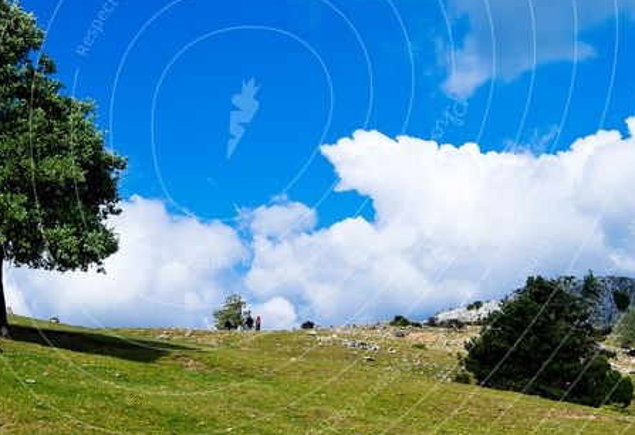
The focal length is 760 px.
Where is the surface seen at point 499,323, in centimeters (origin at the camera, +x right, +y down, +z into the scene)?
(1366, 793, 6045)

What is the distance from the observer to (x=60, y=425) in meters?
21.0

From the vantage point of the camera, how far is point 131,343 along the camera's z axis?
46.8m

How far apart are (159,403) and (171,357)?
1376 centimetres

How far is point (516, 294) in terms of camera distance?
224 feet

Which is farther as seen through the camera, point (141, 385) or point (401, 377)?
point (401, 377)

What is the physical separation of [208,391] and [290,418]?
16.8ft

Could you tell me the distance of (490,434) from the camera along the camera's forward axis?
31.4 meters

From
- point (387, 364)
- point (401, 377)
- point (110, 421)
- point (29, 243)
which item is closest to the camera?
point (110, 421)

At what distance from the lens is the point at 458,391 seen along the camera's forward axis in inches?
1622

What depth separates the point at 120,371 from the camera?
32869 mm

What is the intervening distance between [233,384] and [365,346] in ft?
111

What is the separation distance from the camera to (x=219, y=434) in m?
23.8

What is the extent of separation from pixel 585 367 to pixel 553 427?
22.3 metres

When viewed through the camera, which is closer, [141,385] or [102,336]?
[141,385]

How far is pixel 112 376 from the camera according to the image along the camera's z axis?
103ft

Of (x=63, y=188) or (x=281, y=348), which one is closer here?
(x=63, y=188)

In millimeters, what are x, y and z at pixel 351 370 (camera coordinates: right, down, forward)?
(1864, 8724, 45112)

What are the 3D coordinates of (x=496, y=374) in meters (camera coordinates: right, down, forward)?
(12.44, 10.93, 56.25)

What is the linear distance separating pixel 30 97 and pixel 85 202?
633cm

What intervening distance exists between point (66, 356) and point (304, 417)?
12465 millimetres

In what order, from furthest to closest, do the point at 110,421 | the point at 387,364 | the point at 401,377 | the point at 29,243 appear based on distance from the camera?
1. the point at 387,364
2. the point at 401,377
3. the point at 29,243
4. the point at 110,421

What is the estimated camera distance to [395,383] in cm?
4064
